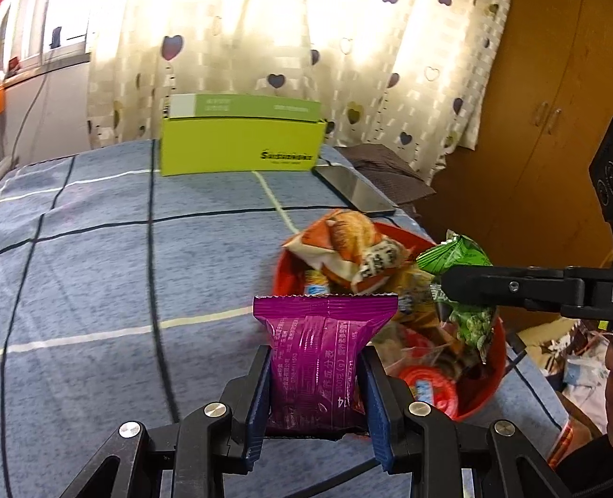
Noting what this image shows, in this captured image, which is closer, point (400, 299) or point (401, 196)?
point (400, 299)

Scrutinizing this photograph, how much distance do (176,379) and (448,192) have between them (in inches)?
43.90

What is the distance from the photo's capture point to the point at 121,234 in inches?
11.16

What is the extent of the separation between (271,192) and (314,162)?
0.13 meters

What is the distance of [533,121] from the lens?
0.66 metres

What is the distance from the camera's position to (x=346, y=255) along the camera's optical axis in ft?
0.73

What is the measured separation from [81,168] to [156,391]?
1.441 ft

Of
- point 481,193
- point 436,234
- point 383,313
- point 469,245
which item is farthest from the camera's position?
point 436,234

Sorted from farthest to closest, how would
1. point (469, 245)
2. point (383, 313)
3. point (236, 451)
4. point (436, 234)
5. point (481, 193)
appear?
point (436, 234) > point (481, 193) > point (469, 245) > point (383, 313) > point (236, 451)

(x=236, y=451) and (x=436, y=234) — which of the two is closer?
(x=236, y=451)

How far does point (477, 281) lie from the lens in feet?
0.39

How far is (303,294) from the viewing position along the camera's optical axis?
0.22m

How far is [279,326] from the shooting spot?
0.11 metres

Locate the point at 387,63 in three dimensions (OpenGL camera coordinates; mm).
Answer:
(234, 563, -719)

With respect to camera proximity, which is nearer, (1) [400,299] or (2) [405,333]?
(2) [405,333]

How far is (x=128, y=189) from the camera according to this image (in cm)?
35.5

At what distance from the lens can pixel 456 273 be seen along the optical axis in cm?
12.9

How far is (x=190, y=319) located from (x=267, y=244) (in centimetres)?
12.6

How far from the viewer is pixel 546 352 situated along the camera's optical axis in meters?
0.65

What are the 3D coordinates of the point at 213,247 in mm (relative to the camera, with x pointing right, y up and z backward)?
(-98, 3, -296)

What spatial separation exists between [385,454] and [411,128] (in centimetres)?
101.8

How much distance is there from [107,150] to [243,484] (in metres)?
0.57

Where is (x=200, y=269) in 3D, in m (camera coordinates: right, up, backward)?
(-0.105, -0.018, -0.272)
